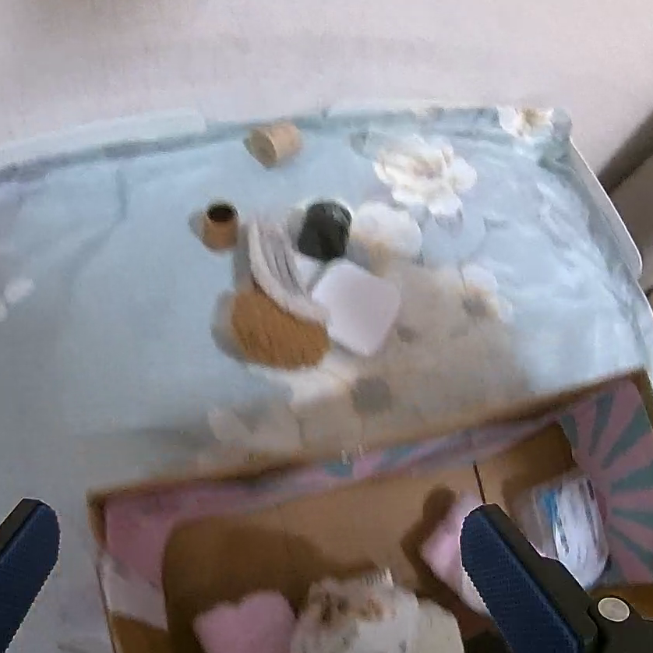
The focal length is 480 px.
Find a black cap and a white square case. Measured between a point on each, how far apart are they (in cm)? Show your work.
Black cap: pixel (324, 227), depth: about 32.2 cm
White square case: pixel (358, 305), depth: about 32.8 cm
Gap in the image plane: about 6.0 cm
Depth gap = 32.8 - 32.2 = 0.6 cm
Total distance = sqrt(gap in the image plane^2 + depth gap^2) = sqrt(6.0^2 + 0.6^2) = 6.0 cm
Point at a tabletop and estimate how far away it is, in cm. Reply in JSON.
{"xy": [75, 359], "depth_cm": 32.2}
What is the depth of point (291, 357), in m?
0.31
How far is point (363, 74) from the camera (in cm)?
34.2
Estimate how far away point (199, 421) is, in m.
0.31
